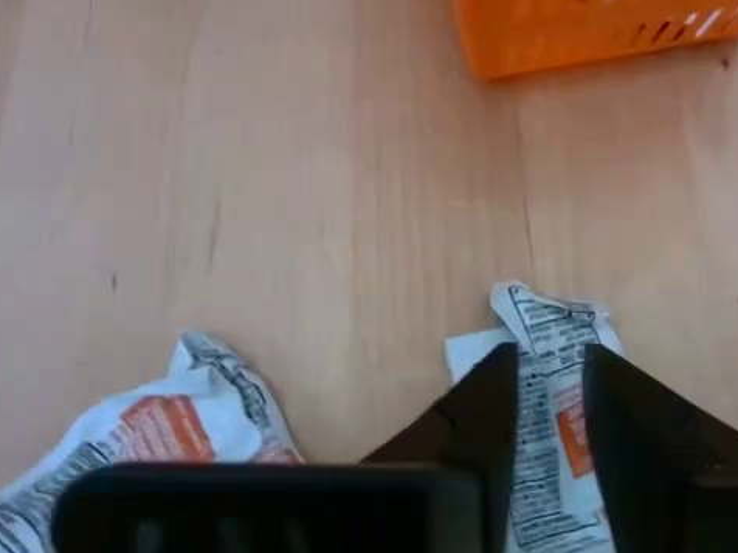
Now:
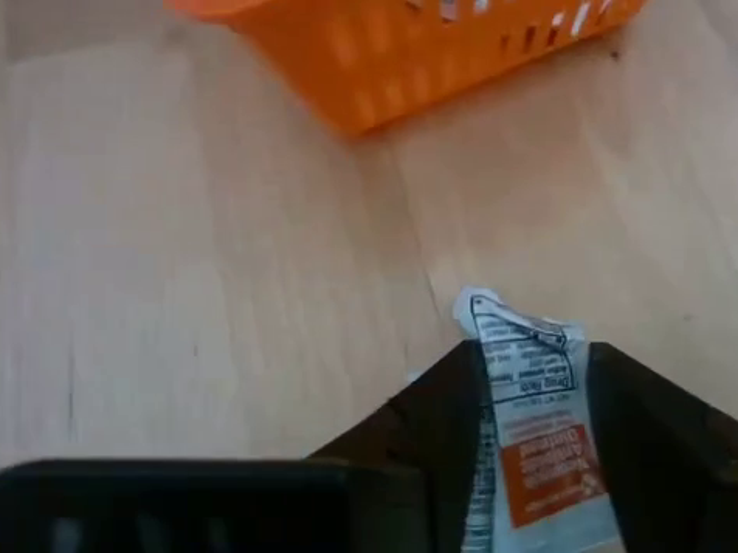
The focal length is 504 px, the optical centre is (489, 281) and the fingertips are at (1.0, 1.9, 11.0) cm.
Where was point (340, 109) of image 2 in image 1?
[487, 51]
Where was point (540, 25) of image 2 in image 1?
[674, 21]
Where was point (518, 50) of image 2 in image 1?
[647, 39]
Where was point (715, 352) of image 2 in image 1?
out of view
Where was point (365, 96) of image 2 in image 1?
[514, 47]
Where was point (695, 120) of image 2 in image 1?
out of view
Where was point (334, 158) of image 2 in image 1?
[465, 95]
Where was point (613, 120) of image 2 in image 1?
[712, 119]
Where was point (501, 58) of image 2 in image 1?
[630, 42]
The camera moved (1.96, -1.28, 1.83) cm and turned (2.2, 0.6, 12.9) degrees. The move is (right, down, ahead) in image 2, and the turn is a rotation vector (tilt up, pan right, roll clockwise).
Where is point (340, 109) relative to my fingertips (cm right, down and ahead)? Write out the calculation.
Same point in image 1: (487, 51)
Lens distortion: small
With the camera's turn undone = (487, 51) rotated by (-2.2, -0.6, -12.9) degrees = (433, 80)
Parallax in x = 433 − 340 = 93 px
Pixels from centre = 433 − 489 = -56 px
Depth = (focal length × move right − pixels from centre × move ahead) / parallax = (504 × 1.96 − (-56) × 1.83) / 93 = (987.84 − (-102.48)) / 93 = 1090.32 / 93 = 11.7 cm
Right of the camera = (x − centre x) × depth / focal length = (340 − 489) × 11.7 / 504 = -3.5 cm
Down from the camera = (y − centre y) × depth / focal length = (109 − 281) × 11.7 / 504 = -4.0 cm
From the fingertips = (right, down, depth) − fingertips = (-3.5, -4.0, 11.7) − (1.0, 1.9, 11.0) = (-4.5, -5.9, 0.7) cm
If I closed now, would that point be between the fingertips? no
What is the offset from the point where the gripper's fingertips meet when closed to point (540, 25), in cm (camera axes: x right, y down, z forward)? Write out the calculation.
Same point in image 1: (674, 21)
Lens distortion: small
With the camera's turn undone = (674, 21) rotated by (-2.2, -0.6, -12.9) degrees = (605, 13)
Parallax in x = 605 − 540 = 65 px
Pixels from centre = 605 − 489 = 116 px
Depth = (focal length × move right − pixels from centre × move ahead) / parallax = (504 × 1.96 − 116 × 1.83) / 65 = (987.84 − 212.28) / 65 = 775.56 / 65 = 11.9 cm
Right of the camera = (x − centre x) × depth / focal length = (540 − 489) × 11.9 / 504 = 1.2 cm
Down from the camera = (y − centre y) × depth / focal length = (25 − 281) × 11.9 / 504 = -6.0 cm
From the fingertips = (right, down, depth) − fingertips = (1.2, -6.0, 11.9) − (1.0, 1.9, 11.0) = (0.2, -7.9, 0.9) cm
If I closed now, would that point be between the fingertips? no
